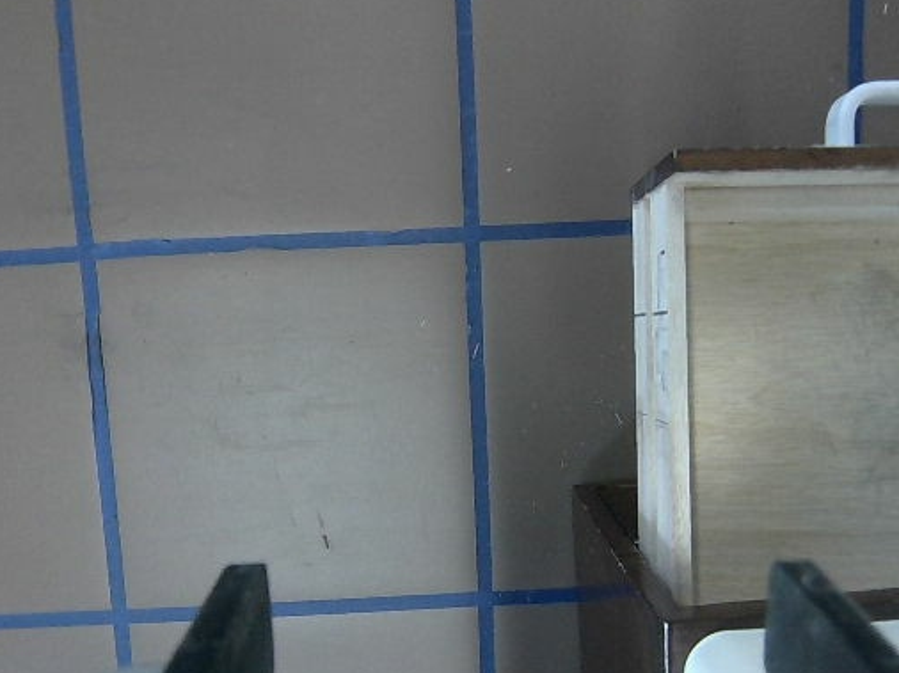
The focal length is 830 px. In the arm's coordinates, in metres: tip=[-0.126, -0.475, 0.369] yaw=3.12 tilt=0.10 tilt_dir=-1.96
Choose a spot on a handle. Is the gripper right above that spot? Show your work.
Handle: at (876, 91)
Spot straight below the gripper: (468, 366)
Offset right in the image: about 0.178 m
Offset up in the image: about 0.136 m
Image right, in the arm's axes = (cos(yaw), sin(yaw)) = (cos(3.12), sin(3.12)) = (-1.000, 0.022)
Image up, in the arm's axes = (-sin(yaw), cos(yaw)) = (-0.022, -1.000)
Move = offset right * image right + offset up * image up = 0.178 * (-1.000, 0.022) + 0.136 * (-0.022, -1.000) = (-0.181, -0.132) m
New position = tip + move = (-0.126, -0.475) + (-0.181, -0.132) = (-0.307, -0.607) m
Distance to move = sqrt((-0.181)^2 + (-0.132)^2) = 0.224 m
Lined up (within 0.02 m)? 0.224 >= 0.02, so no
